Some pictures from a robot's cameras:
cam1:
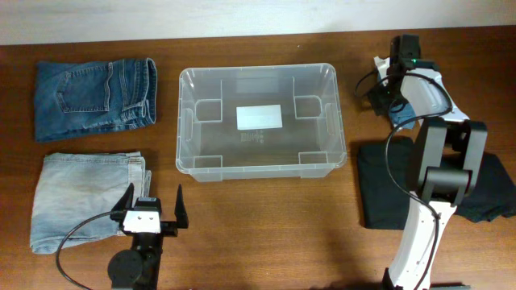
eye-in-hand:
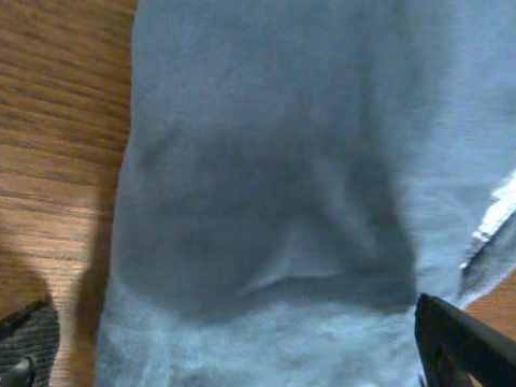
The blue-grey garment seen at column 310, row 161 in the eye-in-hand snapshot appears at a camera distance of 4.3 in.
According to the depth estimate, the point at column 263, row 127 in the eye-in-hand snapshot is 4.0 in from the camera.
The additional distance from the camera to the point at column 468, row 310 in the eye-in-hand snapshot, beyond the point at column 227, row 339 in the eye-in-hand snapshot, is 3.3 in.
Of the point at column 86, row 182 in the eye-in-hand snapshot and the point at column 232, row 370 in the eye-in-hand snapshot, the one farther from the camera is the point at column 232, row 370 in the eye-in-hand snapshot.
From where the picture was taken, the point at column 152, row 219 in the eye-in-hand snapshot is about 3.8 in away.
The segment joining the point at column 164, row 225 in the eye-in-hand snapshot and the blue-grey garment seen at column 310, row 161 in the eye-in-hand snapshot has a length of 1.9 in.
